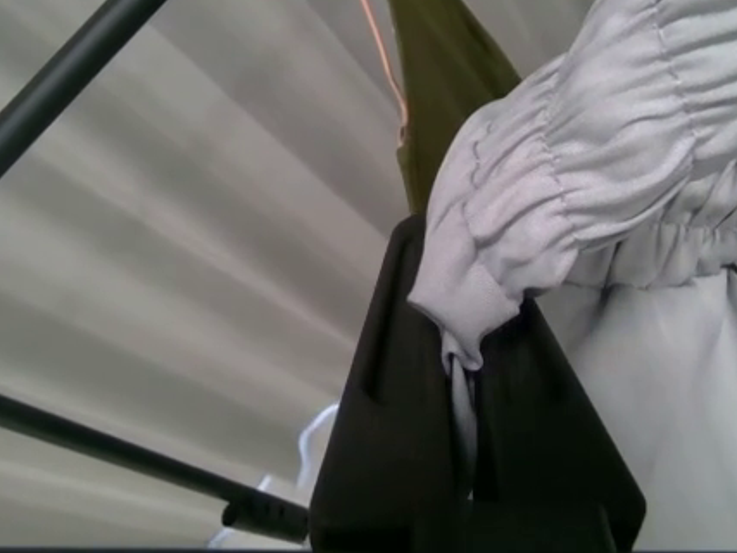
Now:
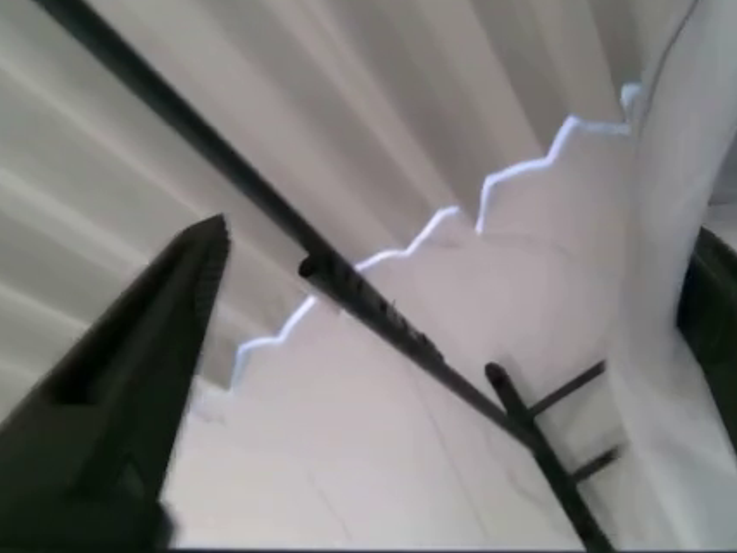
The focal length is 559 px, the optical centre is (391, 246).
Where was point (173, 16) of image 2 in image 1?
[82, 280]
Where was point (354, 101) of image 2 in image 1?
[265, 299]
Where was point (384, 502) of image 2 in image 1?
out of view
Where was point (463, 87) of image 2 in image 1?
[360, 259]
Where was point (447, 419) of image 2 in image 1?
out of view
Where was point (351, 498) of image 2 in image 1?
out of view
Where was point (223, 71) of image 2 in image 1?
[138, 310]
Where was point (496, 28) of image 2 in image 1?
[373, 206]
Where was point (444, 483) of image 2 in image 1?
out of view
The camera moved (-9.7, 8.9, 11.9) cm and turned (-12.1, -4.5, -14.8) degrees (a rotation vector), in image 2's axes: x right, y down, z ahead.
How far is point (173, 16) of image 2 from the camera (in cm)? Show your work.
Match in image 1: (82, 280)
Lens distortion: small
Corrected for the turn = (82, 280) rotated by (12.1, 4.5, 14.8) degrees = (147, 90)
Shift in y = 90 - 16 = 74 px
Pixels from centre = 90 - 246 = -156 px
Depth = (focal length · move down - pixels from centre · move ahead) / shift = (559 · 8.9 - (-156) · 11.9) / 74 = (4975.1 - (-1856.4)) / 74 = 6831.5 / 74 = 92.3 cm
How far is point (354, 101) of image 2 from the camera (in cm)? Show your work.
Match in image 1: (265, 299)
Lens distortion: small
Corrected for the turn = (265, 299) rotated by (12.1, 4.5, 14.8) degrees = (315, 154)
Shift in y = 154 - 101 = 53 px
Pixels from centre = 154 - 246 = -92 px
Depth = (focal length · move down - pixels from centre · move ahead) / shift = (559 · 8.9 - (-92) · 11.9) / 53 = (4975.1 - (-1094.8)) / 53 = 6069.9 / 53 = 114.5 cm
